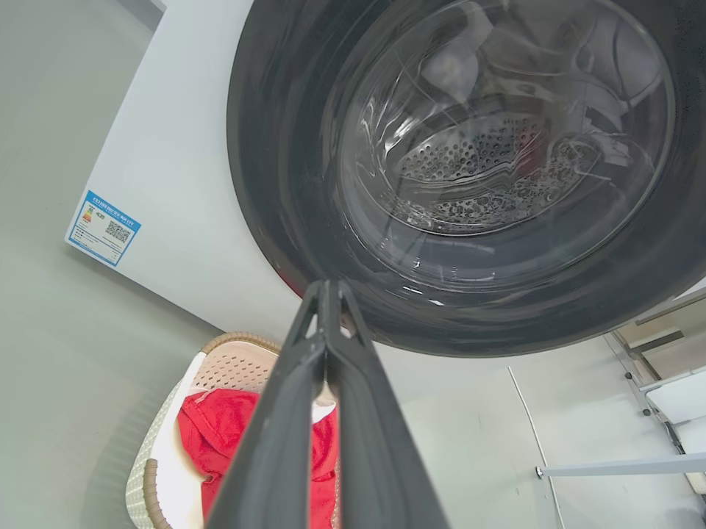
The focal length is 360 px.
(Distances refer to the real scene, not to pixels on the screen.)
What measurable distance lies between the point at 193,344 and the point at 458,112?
493 mm

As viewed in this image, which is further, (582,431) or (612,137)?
(582,431)

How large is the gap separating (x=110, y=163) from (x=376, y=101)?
301mm

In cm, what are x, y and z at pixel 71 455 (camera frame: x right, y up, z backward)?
(-32.3, -22.0, -36.8)

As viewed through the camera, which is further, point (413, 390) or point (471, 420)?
point (471, 420)

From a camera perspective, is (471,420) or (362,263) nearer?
(362,263)

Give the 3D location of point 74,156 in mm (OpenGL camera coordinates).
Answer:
(-473, 186, -573)

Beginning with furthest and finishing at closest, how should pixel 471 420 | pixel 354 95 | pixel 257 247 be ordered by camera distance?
pixel 471 420 → pixel 257 247 → pixel 354 95

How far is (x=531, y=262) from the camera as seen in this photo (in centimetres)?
44.5

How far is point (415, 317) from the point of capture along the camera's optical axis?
458mm

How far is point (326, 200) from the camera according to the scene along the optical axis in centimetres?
38.3

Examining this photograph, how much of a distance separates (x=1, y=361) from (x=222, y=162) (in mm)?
346

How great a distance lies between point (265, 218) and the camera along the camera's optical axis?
1.247 feet

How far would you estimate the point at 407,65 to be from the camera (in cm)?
32.3

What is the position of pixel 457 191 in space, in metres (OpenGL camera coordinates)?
(0.118, 0.083, -0.422)

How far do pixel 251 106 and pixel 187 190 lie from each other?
143mm

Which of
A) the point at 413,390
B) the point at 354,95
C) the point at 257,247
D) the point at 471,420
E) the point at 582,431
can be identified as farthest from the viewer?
the point at 582,431

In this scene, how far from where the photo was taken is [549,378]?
1788 mm

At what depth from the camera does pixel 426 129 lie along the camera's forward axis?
37.8 cm

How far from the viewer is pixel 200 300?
0.519 meters

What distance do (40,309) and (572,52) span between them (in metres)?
0.641

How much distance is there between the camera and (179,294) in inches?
20.28

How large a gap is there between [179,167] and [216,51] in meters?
0.129
